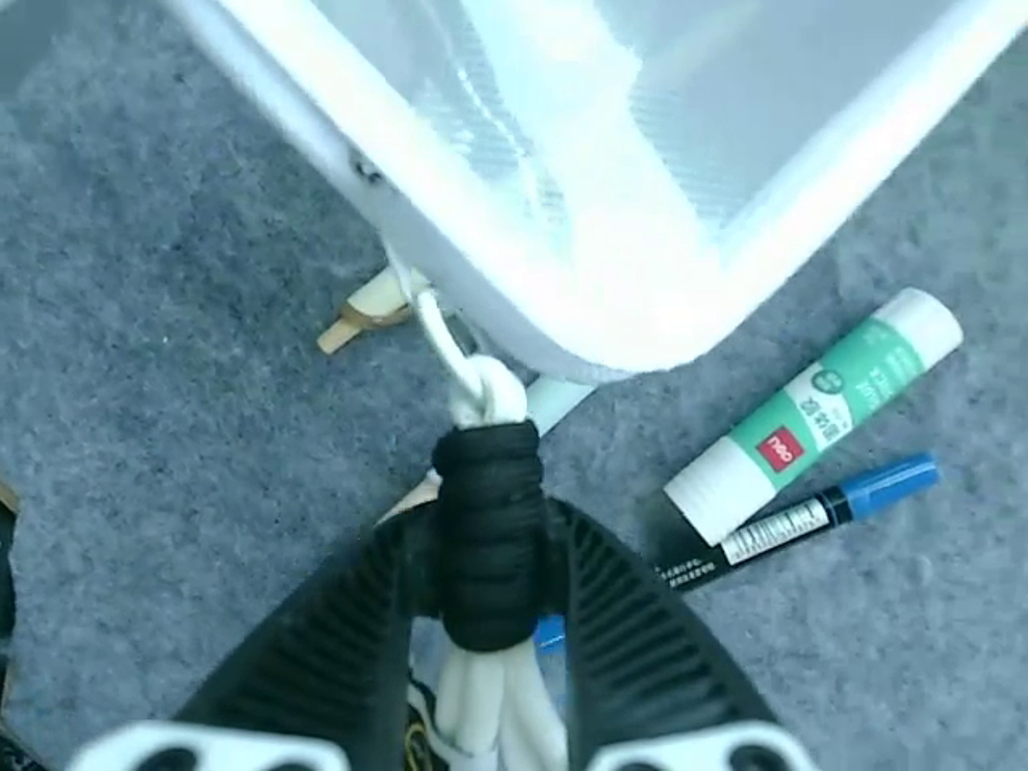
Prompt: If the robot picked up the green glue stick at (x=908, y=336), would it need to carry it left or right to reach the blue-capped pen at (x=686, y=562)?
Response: left

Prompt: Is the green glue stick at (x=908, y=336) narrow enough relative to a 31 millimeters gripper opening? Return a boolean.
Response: true

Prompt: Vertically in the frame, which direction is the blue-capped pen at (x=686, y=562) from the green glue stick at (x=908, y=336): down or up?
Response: down

